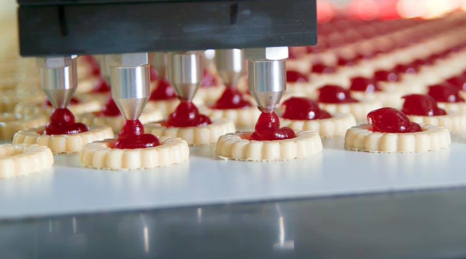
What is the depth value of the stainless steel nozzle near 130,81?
547 millimeters.
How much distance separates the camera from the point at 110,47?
523 millimeters.
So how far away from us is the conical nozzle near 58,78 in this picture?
610 millimeters.
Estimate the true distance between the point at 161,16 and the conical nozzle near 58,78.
108 millimeters.
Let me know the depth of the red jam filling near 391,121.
599 millimeters.
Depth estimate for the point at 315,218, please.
467 millimeters.
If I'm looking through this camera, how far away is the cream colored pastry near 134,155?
552 millimeters.
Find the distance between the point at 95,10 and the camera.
519 millimeters.
